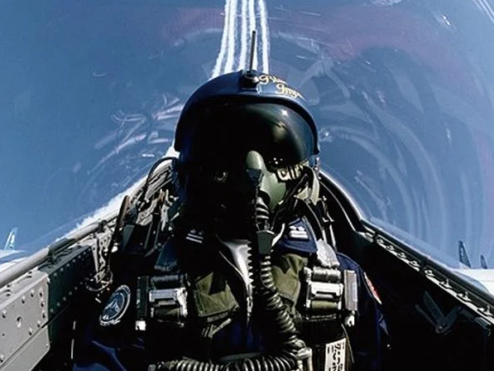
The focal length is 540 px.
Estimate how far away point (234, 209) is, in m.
0.974
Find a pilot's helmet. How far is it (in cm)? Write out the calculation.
Pixel: (244, 147)
Endpoints: (208, 225), (279, 78)
Span in the image = sqrt((279 - 208)^2 + (225 - 78)^2) = 163 px
Physical span ≈ 31.0 cm
Distance = focal length * physical span / span in the image = 540 * 31.0 / 163 = 102.7 cm
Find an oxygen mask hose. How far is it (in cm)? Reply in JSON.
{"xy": [261, 301], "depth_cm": 90.1}
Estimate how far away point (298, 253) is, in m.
0.997
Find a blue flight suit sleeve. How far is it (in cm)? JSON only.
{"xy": [366, 325], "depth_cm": 106.6}
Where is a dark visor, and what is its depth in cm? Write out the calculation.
Pixel: (249, 136)
Endpoints: (186, 139), (312, 134)
Span in the image = sqrt((312 - 186)^2 + (139 - 134)^2) = 126 px
Physical span ≈ 23.9 cm
Distance = focal length * physical span / span in the image = 540 * 23.9 / 126 = 102.4 cm
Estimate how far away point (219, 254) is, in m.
0.968
